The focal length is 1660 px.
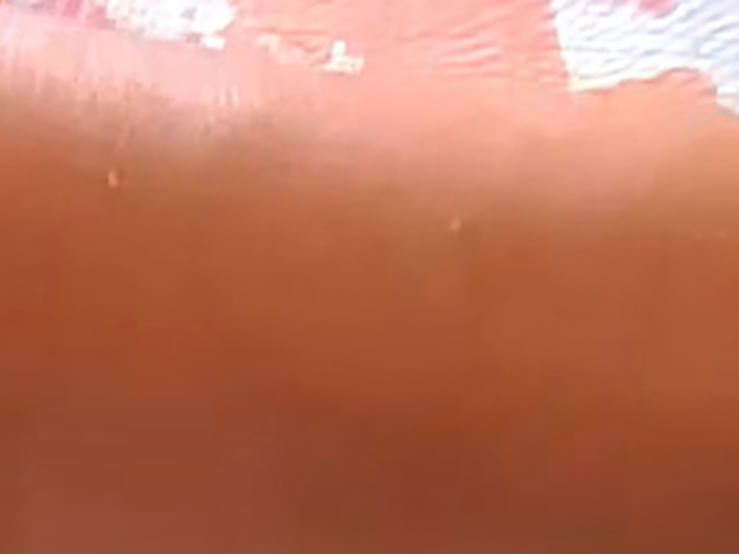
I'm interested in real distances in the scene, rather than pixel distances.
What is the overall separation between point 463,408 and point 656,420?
0.016 meters

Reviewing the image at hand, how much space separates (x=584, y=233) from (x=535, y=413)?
1.6 cm

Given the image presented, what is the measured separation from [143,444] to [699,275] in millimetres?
51

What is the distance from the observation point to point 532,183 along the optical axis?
0.454ft

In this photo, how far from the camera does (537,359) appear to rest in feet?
0.445

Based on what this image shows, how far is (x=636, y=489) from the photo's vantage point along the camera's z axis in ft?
0.460

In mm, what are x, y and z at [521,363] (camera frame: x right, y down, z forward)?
(13, 7, 136)

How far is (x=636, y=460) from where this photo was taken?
0.137 m

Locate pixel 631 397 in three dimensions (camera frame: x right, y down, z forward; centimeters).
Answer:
(2.1, 1.0, 13.4)

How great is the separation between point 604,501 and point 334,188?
3.6 centimetres

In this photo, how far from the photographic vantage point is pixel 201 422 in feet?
0.481

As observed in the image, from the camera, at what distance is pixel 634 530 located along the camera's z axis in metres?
0.146

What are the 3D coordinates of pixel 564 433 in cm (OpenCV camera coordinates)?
(1.6, 1.3, 13.7)

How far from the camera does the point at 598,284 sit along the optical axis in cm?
13.4

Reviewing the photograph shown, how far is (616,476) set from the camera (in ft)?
0.455

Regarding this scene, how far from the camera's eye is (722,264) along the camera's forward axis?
133 mm
